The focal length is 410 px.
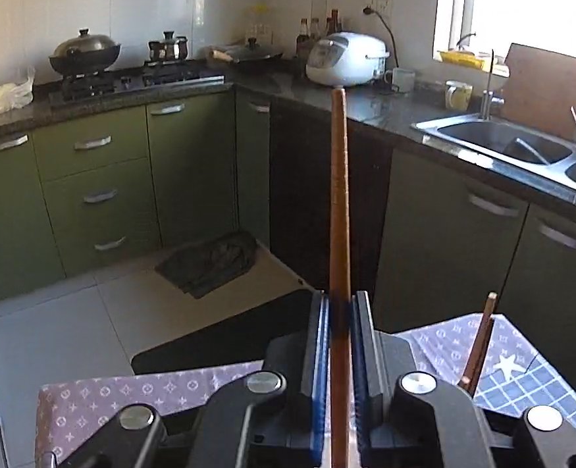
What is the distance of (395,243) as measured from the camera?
112.8 cm

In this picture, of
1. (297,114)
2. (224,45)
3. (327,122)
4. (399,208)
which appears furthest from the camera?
(224,45)

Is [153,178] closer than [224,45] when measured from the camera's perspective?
Yes

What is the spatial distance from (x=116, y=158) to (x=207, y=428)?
1602 mm

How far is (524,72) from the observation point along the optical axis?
3.618 feet

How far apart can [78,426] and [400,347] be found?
412 mm

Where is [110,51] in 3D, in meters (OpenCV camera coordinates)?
(-0.757, -0.731, 1.439)

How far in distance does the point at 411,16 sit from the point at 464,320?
4.570 ft

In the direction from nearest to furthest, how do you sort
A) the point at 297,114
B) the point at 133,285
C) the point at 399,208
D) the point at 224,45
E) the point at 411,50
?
the point at 399,208
the point at 297,114
the point at 411,50
the point at 133,285
the point at 224,45

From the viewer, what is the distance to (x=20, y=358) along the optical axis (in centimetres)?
126.8

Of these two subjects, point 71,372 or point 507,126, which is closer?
point 507,126

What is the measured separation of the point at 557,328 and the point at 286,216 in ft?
3.564

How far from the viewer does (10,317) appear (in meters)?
1.446

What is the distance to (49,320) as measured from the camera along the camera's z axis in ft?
4.809

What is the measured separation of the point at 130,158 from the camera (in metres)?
1.523

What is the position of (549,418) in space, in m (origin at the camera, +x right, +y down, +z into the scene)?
(0.049, 0.037, 0.061)

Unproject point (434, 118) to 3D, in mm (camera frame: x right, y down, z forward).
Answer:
(444, -352, 1149)

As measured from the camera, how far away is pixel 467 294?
957mm

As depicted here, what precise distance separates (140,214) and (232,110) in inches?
23.53

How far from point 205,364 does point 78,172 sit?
2.836 feet

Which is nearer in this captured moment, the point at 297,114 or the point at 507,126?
the point at 507,126

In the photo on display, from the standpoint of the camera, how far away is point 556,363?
0.765m

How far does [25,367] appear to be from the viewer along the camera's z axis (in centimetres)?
123.7
